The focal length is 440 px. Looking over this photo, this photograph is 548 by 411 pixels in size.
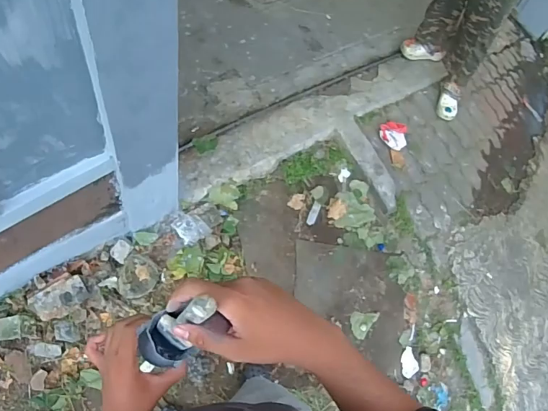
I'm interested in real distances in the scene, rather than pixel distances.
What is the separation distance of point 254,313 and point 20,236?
97.3 cm

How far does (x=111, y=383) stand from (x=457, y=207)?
1.864 meters

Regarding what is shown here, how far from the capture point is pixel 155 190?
129.8 centimetres

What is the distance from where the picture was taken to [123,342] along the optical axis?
0.489 meters

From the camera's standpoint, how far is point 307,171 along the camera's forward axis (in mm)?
1825

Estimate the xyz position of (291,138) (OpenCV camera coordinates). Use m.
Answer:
(0.079, -0.274, 1.820)

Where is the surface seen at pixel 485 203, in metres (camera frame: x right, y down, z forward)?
(1.075, -0.046, 2.039)

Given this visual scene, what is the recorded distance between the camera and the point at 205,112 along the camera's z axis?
1.785m

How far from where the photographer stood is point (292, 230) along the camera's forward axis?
5.723ft

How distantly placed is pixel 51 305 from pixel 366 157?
1.383 meters

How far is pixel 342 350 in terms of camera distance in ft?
1.352

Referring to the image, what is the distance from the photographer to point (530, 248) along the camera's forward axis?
2049mm

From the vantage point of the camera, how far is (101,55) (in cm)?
71.7

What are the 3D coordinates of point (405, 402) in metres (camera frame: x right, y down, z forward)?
(0.149, 0.193, 0.417)

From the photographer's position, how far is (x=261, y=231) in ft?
5.523
